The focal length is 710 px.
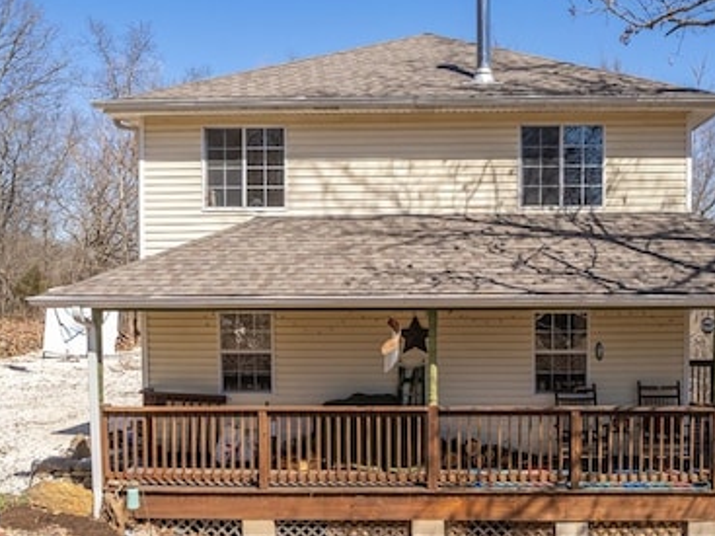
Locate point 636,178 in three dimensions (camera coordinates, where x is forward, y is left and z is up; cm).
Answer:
(1145, -463, 150)

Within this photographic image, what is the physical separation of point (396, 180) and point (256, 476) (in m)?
5.42

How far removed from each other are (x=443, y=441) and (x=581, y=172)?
197 inches

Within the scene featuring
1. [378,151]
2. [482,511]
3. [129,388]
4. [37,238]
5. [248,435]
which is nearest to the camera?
[482,511]

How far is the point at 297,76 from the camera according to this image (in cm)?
1331

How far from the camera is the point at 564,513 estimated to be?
8.47 meters

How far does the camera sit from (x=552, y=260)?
32.1 feet

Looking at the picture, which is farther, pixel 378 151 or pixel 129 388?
pixel 129 388

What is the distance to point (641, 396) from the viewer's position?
1064 cm

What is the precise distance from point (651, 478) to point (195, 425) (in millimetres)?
5766

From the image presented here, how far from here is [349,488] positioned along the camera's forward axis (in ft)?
28.8

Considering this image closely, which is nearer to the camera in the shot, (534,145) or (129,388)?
(534,145)

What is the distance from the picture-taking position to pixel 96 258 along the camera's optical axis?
1264 inches

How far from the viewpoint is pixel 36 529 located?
348 inches

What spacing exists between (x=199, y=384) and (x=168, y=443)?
4.54 ft

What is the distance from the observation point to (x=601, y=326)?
10844mm

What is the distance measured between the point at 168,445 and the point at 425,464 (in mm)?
3786

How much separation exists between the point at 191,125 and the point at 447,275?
5327 mm

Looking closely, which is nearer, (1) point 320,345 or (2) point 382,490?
(2) point 382,490

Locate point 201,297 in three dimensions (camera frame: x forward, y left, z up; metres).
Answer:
(9.33, 1.93, -0.38)

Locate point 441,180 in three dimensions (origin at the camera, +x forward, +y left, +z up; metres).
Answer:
(11.95, -1.42, 1.46)

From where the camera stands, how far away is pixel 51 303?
951 cm

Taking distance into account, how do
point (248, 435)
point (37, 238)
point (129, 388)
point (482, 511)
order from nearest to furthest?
point (482, 511) → point (248, 435) → point (129, 388) → point (37, 238)
